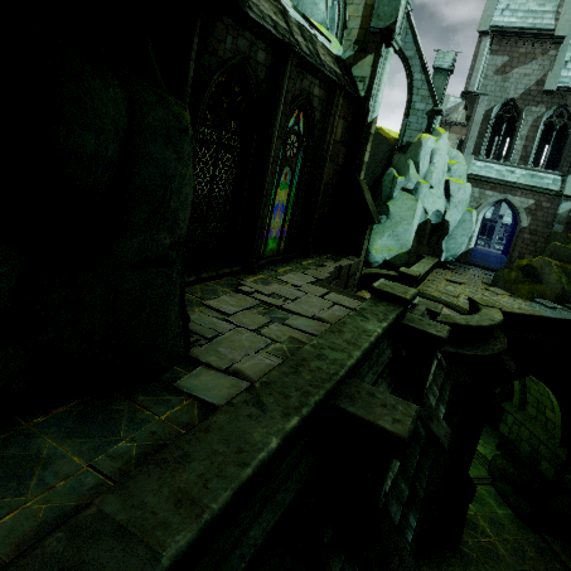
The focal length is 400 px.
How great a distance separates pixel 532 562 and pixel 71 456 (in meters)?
18.1

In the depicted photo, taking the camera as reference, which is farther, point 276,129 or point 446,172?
point 446,172

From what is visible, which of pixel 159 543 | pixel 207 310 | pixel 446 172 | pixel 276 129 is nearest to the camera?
pixel 159 543

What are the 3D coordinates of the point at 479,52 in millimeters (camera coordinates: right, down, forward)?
(13508, -16199, 25700)

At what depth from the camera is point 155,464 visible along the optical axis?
10.9ft

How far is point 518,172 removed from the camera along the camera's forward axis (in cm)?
2609

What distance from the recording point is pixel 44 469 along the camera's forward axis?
404 cm

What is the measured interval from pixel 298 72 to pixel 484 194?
21820 mm

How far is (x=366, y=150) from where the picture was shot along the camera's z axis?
47.7ft

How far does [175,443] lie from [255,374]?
251 cm

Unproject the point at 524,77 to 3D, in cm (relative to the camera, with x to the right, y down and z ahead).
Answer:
(1630, -1412, 2508)

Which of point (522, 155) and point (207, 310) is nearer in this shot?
point (207, 310)

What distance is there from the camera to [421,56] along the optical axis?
23.0 m

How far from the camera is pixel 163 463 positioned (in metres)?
3.34

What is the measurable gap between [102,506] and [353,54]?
602 inches

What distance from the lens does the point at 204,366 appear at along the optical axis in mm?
6101

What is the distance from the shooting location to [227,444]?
3.65 metres

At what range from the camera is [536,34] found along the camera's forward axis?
2401cm

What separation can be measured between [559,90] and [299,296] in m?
26.2

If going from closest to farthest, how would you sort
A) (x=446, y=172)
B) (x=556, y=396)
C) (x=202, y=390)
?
(x=202, y=390), (x=556, y=396), (x=446, y=172)

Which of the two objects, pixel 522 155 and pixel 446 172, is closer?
pixel 446 172

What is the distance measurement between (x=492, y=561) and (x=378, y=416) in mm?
14422

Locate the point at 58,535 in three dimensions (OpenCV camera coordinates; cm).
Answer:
(-134, 148, 268)
